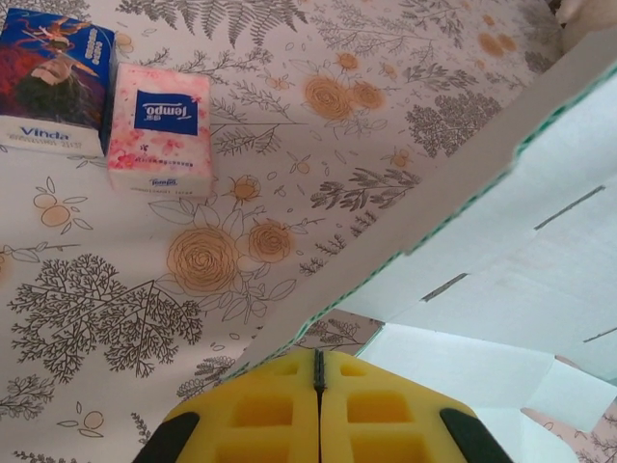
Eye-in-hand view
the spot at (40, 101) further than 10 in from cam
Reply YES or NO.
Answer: NO
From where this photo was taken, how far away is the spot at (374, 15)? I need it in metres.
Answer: 0.385 m
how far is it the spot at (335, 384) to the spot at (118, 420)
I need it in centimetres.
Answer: 14.4 cm
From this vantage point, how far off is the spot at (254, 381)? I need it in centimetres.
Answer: 7.4 cm
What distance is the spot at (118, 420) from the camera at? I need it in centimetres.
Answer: 16.8 cm
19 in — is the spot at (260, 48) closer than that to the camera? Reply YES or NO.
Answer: YES
